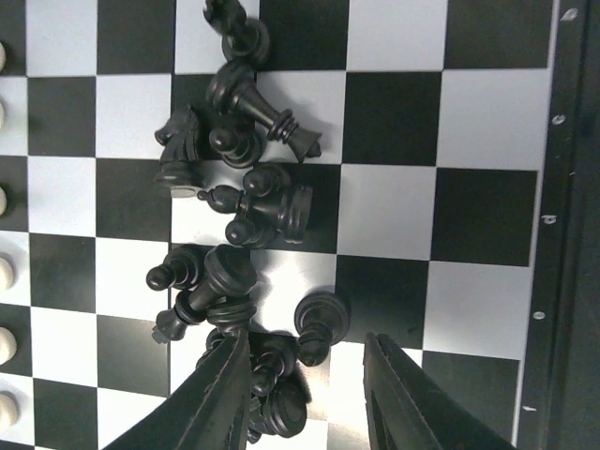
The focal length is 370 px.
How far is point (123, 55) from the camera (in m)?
0.138
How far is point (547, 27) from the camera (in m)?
0.113
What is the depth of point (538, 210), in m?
0.117
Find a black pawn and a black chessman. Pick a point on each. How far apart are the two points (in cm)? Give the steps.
Black pawn: at (180, 271), depth ≈ 12.9 cm
Black chessman: at (322, 314), depth ≈ 12.3 cm
Difference in the image plane ≈ 5.1 cm
Depth difference = 12.9 - 12.3 = 0.6 cm
Distance = √(difference in the image plane² + depth difference²) = √(5.1² + 0.6²) = 5.1 cm
